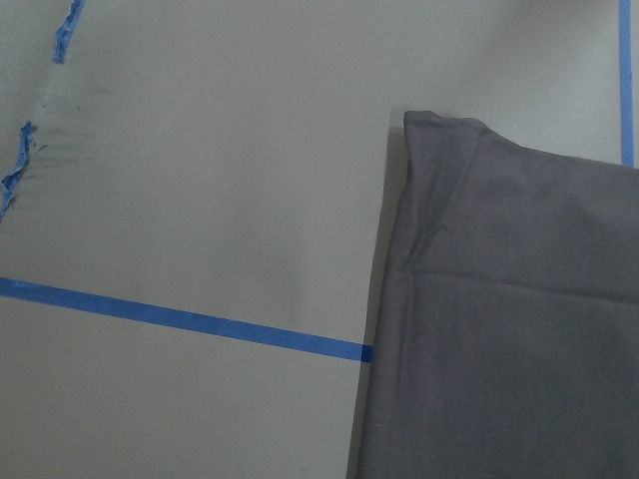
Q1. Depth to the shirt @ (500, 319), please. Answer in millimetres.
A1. 287 mm.

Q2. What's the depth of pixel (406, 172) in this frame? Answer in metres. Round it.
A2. 0.31 m.

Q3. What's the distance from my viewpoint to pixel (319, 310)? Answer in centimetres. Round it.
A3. 28 cm.

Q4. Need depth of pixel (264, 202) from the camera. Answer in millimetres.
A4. 290 mm.

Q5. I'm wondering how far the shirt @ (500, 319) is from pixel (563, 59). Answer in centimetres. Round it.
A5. 21 cm.

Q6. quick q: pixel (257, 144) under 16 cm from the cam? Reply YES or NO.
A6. NO.

